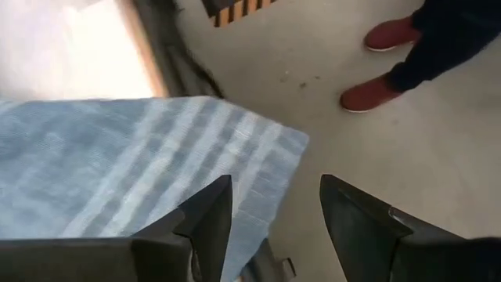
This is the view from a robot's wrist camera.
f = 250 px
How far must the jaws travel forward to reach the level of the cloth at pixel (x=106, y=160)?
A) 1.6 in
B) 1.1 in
A) 1.6 in
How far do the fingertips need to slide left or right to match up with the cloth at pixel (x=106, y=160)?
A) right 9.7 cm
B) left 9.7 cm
B) left 9.7 cm
